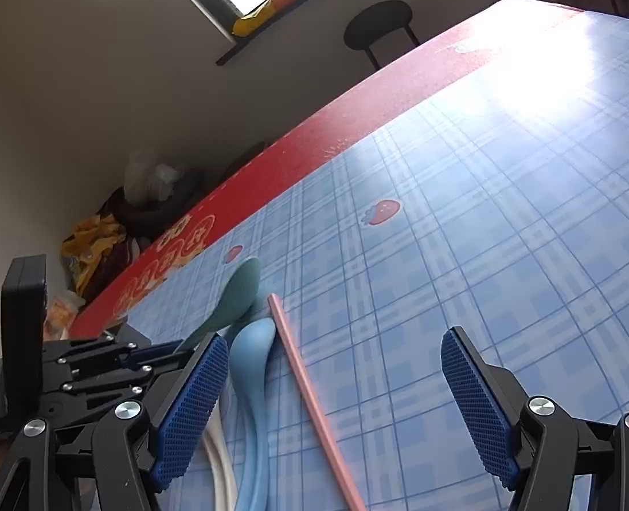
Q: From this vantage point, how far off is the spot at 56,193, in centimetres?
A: approximately 111 centimetres
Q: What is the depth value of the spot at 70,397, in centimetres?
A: approximately 17 centimetres
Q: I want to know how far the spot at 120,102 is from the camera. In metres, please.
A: approximately 1.13 metres
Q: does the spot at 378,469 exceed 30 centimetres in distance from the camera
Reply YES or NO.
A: NO
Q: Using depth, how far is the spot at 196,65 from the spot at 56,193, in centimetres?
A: approximately 74 centimetres
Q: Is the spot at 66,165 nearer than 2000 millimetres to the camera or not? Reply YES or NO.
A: YES
